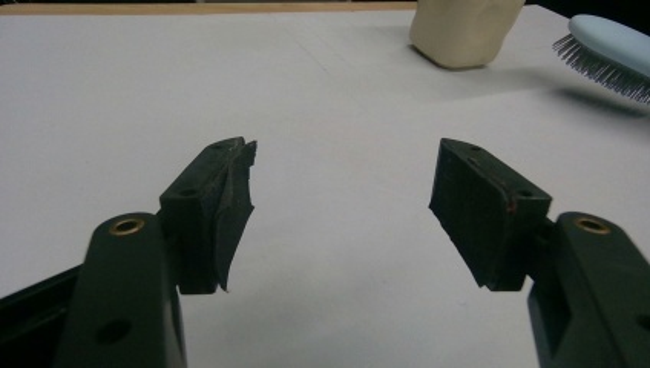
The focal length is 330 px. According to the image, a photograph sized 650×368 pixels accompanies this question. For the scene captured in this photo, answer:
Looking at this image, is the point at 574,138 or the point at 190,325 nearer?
the point at 190,325

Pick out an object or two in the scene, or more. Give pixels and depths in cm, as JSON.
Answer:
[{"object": "bristles", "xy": [595, 68], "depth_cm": 31.7}]

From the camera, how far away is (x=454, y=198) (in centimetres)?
10.0

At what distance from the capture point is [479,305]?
15.5 cm

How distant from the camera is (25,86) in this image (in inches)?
8.93

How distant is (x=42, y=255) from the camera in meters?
0.14

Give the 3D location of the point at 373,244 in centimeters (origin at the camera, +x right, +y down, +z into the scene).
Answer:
(2.6, 3.2, 17.2)

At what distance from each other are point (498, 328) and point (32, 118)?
28.5 cm

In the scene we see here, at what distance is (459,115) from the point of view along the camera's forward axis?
285 mm

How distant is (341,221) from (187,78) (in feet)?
0.59

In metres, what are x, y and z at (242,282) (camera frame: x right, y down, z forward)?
(-0.036, 0.044, 0.147)

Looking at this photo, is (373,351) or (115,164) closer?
(373,351)

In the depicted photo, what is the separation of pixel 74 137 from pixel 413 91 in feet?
0.86

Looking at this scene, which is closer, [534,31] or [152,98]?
[152,98]

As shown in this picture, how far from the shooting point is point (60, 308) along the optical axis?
0.06 metres

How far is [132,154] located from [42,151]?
47 mm

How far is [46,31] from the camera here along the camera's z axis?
28.9cm

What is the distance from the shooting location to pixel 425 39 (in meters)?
0.35
